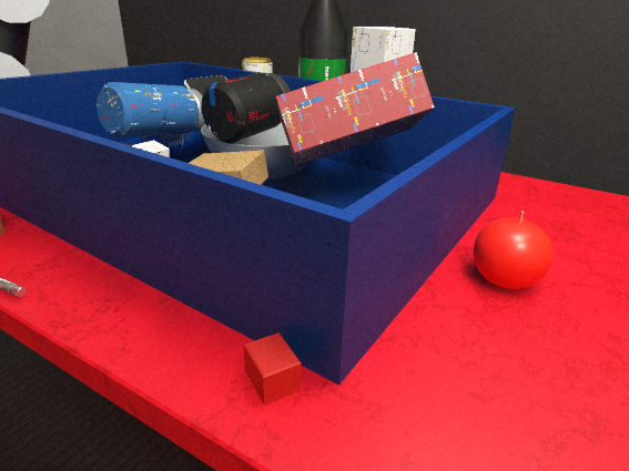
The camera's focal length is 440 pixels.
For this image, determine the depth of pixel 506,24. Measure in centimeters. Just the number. 78.1
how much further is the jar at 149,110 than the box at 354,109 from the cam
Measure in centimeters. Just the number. 7.3
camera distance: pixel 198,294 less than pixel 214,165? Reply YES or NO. YES.
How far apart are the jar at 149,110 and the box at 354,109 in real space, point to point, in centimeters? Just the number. 25.0
